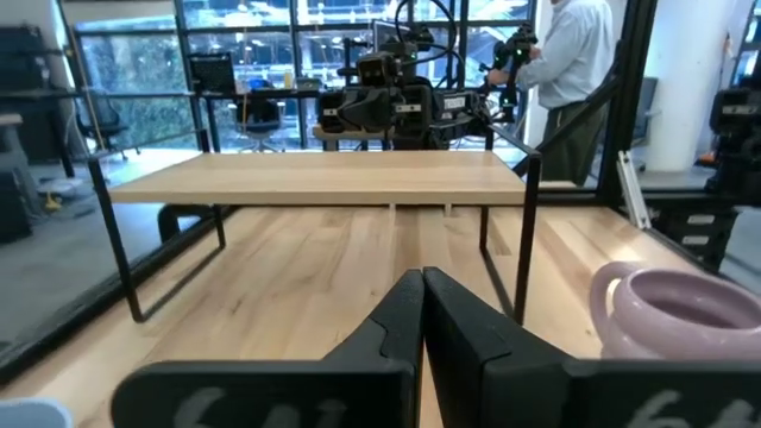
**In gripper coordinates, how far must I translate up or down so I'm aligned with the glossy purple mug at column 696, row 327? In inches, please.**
down by 3.1

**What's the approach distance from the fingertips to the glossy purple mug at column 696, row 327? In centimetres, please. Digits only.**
8.9

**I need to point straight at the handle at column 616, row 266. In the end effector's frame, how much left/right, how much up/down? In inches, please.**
right by 7.2, down by 3.6

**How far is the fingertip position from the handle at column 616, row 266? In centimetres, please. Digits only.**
27.9

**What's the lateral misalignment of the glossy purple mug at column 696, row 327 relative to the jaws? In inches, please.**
right by 6.7

